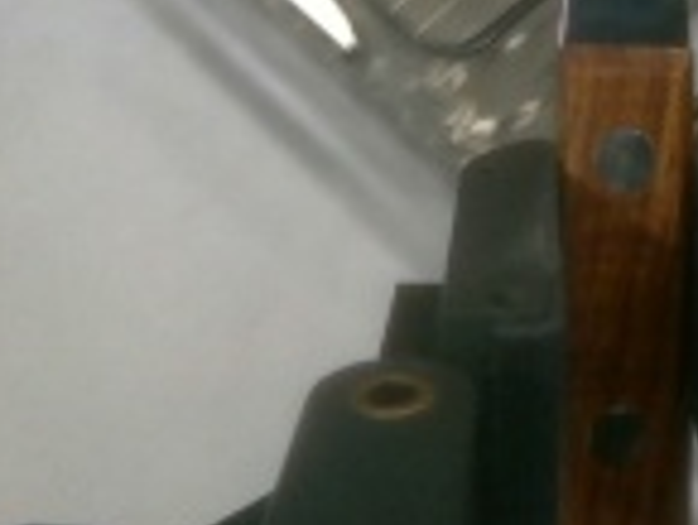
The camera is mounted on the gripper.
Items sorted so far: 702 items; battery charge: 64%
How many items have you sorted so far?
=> I have sorted 702 items so far.
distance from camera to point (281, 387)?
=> 10.2 inches
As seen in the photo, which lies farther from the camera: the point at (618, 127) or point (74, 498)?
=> point (74, 498)
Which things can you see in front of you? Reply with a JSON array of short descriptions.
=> ["brown wooden piece with round rivets", "dark rounded parts", "pale grey surface", "shiny greyish area with bright reflections"]
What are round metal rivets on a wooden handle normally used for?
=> They hold the wooden handle firmly onto the part it's attached to.
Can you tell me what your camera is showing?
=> It's a blurry close-up of a brown wooden piece with round rivets beside some dark rounded parts, with a pale grey surface and a shiny, reflective area behind them.
